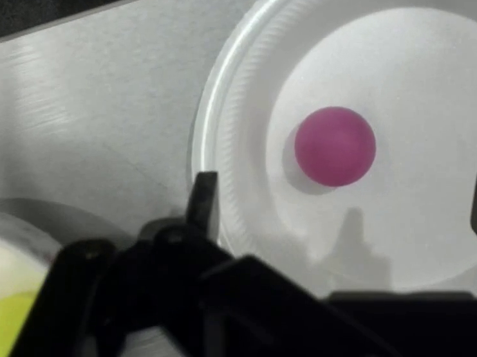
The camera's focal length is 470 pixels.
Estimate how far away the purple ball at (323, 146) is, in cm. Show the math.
Real size ≈ 4.0 cm
Edge pixels: (295, 146), (375, 146)
Apparent size = 375 - 295 = 80 px
Depth = focal length × real size / apparent size = 470 × 4.0 / 80 = 23.5 cm
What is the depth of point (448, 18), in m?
0.24
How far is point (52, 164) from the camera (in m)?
0.26
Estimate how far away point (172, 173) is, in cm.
26.0
